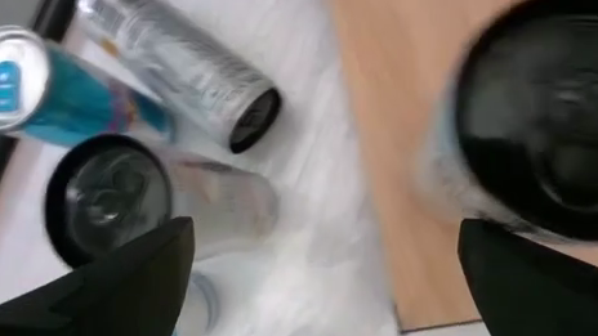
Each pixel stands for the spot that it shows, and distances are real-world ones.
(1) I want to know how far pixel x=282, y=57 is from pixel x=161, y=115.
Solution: 9.9 centimetres
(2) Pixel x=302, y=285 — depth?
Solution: 28.9 centimetres
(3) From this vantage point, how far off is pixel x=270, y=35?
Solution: 31.6 centimetres
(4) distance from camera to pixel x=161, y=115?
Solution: 29.5 centimetres
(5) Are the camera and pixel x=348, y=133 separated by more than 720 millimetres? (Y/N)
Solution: N
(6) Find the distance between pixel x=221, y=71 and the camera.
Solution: 25.9 centimetres
